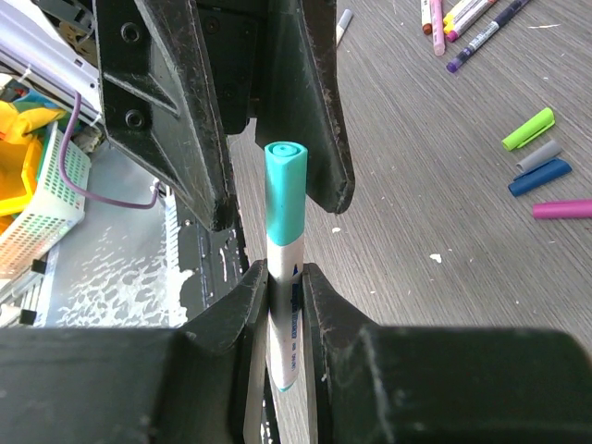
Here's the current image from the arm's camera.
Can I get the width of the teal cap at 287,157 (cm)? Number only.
1.2
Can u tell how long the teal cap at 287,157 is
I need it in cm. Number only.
3.2
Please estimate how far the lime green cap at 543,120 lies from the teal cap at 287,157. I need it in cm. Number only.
28.8
